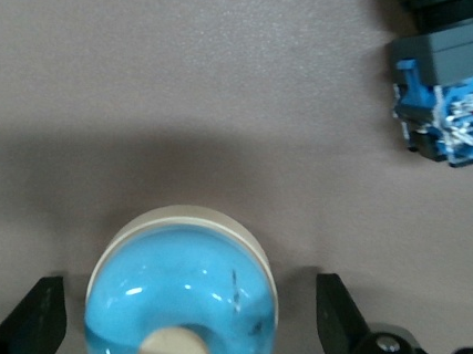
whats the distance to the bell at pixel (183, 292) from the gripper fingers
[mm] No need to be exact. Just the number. 51
